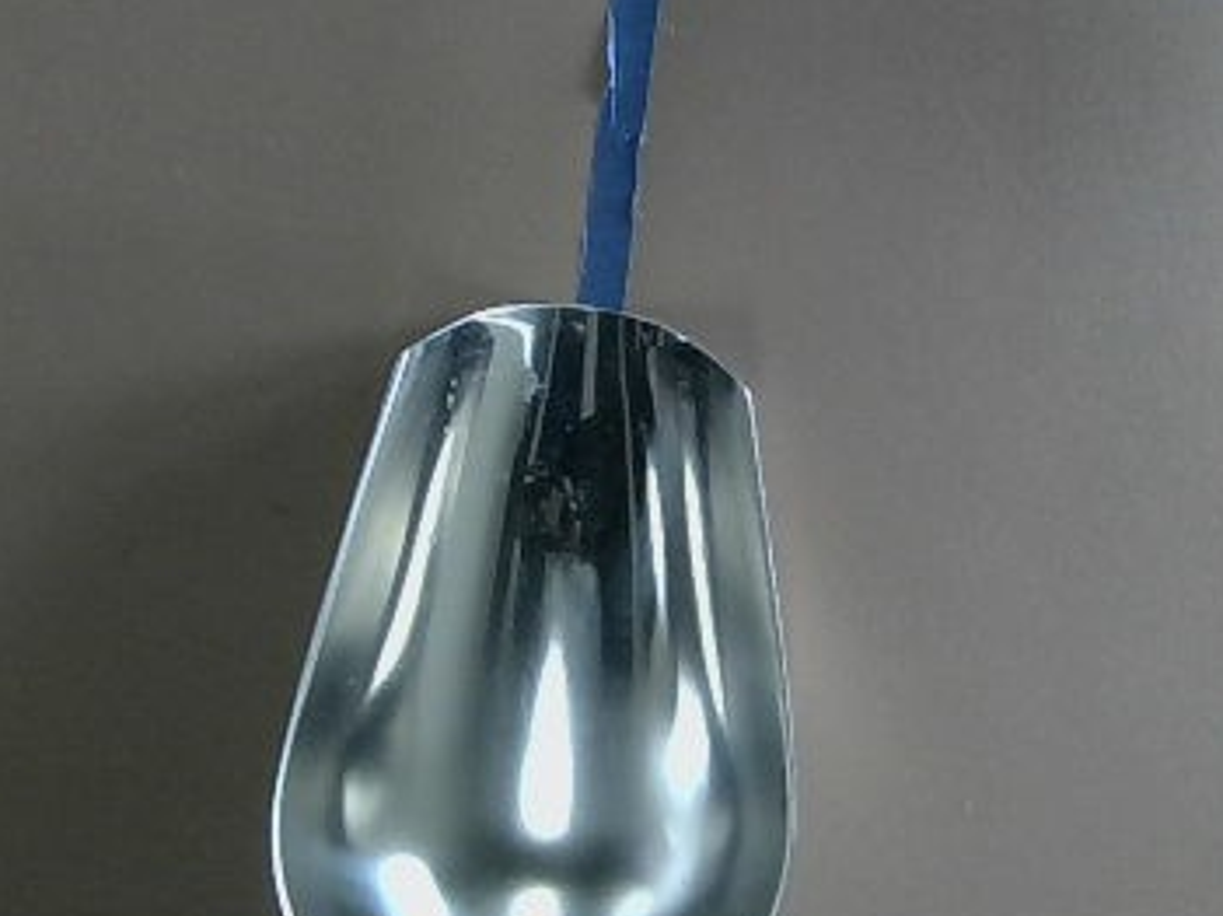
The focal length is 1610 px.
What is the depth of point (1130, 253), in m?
0.339
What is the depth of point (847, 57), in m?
0.336
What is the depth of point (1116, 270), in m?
0.339
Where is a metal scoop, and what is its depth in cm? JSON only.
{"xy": [532, 809], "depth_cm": 31.5}
